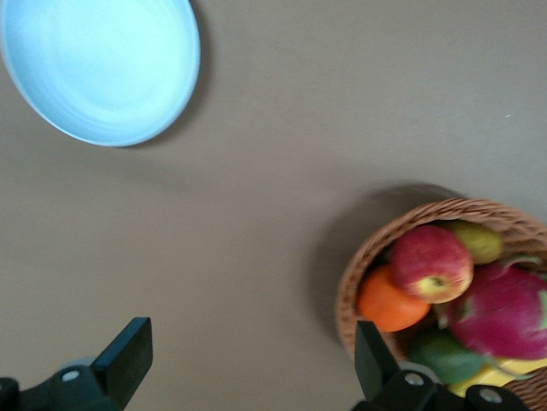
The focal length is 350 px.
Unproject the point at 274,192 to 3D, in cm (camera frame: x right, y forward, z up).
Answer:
(0.1, 40.8, 1.5)

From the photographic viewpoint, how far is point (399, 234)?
0.349 meters

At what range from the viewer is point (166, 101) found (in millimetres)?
369

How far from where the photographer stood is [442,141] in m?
0.386

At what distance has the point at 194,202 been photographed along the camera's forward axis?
1.359 ft

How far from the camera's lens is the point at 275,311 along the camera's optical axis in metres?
0.454

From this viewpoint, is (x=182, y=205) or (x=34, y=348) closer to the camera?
(x=182, y=205)

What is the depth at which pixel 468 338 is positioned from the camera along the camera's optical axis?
13.99 inches

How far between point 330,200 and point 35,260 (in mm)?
383

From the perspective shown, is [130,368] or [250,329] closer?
[130,368]

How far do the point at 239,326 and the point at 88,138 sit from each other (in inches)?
11.58

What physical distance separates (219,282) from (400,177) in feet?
0.841

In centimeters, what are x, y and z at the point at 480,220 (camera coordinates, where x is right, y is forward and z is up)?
(21.6, 35.7, -1.5)

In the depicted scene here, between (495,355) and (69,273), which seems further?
(69,273)

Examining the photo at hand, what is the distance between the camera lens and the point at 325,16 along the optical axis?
0.354 metres

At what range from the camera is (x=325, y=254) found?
0.429 meters

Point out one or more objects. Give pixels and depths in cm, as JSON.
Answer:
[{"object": "apple", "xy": [430, 262], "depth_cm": 31.0}]

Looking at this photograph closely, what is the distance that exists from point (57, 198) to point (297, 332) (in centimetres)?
34.7
